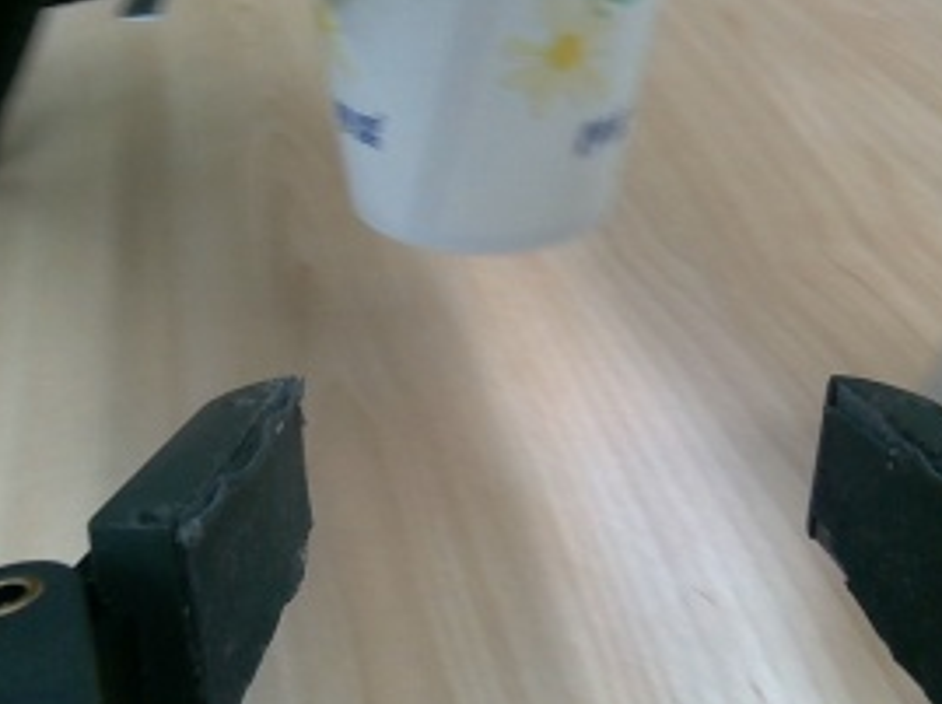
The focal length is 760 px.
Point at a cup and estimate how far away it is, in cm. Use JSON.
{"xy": [495, 106], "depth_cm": 12.4}
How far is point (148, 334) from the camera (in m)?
0.265
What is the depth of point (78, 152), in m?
0.332
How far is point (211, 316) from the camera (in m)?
0.268
